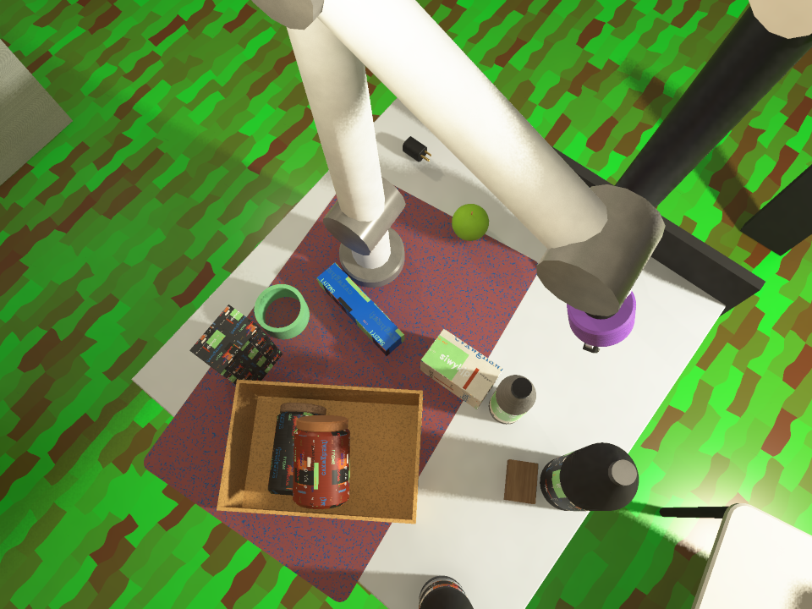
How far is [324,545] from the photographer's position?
100.7cm

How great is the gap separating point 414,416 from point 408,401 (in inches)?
1.81

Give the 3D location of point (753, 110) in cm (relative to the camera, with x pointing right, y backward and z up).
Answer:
(131.7, -230.5, 73.7)

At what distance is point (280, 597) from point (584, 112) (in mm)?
1982

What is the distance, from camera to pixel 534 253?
3.833 feet

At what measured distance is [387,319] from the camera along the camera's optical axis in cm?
108.8

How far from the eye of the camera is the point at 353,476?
3.406ft

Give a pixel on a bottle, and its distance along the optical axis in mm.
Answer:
[512,399], 929 mm

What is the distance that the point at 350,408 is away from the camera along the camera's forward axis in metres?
1.076

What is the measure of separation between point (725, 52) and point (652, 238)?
0.191 meters

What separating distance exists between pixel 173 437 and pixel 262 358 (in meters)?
0.219

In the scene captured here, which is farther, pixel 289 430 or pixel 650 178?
pixel 289 430

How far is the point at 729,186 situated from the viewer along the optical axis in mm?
2203

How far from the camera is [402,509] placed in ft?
3.344

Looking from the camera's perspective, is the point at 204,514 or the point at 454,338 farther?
the point at 204,514

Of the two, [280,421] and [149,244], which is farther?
[149,244]

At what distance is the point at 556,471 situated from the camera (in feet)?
3.004

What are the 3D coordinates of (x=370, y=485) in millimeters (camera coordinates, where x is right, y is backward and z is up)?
(-60, -1033, -308)
